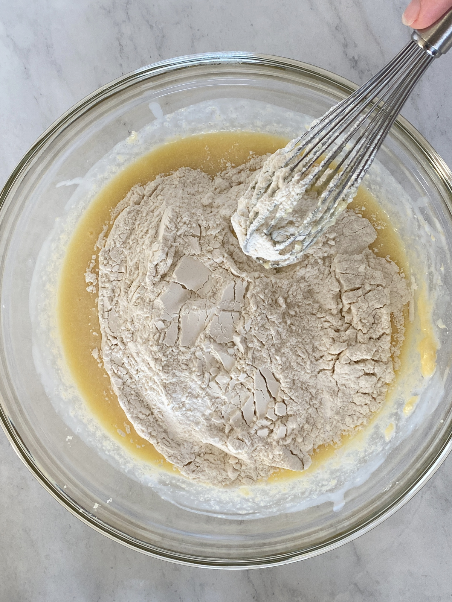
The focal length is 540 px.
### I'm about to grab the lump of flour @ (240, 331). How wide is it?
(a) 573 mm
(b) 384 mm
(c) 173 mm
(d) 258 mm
c

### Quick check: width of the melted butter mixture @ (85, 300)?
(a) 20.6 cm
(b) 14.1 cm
a

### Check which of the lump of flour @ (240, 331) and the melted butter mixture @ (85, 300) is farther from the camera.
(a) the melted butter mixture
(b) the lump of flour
a

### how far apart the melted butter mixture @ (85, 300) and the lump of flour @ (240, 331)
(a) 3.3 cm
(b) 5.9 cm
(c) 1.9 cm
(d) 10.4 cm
d

